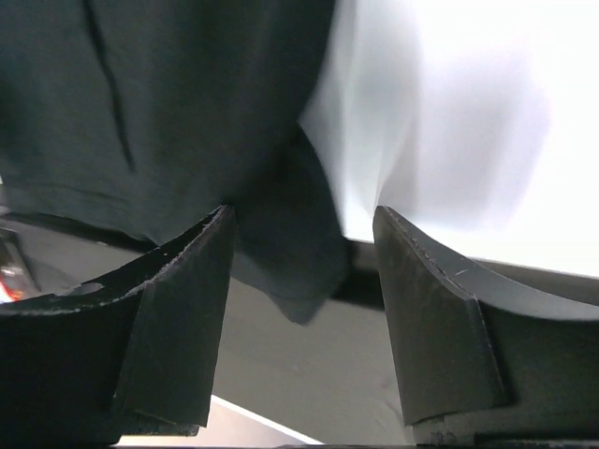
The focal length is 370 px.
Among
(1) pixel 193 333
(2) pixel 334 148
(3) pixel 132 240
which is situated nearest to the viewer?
(1) pixel 193 333

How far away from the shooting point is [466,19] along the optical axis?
11.9 cm

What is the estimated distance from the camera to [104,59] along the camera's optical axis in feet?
0.632

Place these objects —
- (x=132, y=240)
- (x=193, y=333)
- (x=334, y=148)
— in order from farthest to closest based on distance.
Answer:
(x=132, y=240)
(x=334, y=148)
(x=193, y=333)

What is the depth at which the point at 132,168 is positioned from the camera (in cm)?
21.0

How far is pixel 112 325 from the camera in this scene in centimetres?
6.5

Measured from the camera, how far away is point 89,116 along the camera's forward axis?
0.218 metres

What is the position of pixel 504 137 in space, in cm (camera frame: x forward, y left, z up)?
(12.5, -7.1, 2.9)

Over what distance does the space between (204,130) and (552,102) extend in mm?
138

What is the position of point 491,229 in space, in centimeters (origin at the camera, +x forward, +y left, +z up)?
(13.7, -7.3, -0.3)

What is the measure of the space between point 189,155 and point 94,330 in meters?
0.131

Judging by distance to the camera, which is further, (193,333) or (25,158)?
(25,158)

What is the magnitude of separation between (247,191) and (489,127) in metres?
0.104

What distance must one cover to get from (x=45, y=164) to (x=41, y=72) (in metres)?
0.064

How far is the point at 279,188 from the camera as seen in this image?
16.5 centimetres

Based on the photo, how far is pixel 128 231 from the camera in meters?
0.236

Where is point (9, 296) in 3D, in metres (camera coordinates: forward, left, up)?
(0.355, 0.296, -0.077)

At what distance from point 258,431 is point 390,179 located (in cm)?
19.9

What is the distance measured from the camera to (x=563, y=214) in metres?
0.125

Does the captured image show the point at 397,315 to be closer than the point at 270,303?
Yes

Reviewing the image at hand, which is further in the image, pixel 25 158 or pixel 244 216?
pixel 25 158

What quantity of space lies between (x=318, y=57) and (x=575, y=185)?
0.336 feet

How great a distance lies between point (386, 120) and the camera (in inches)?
5.56
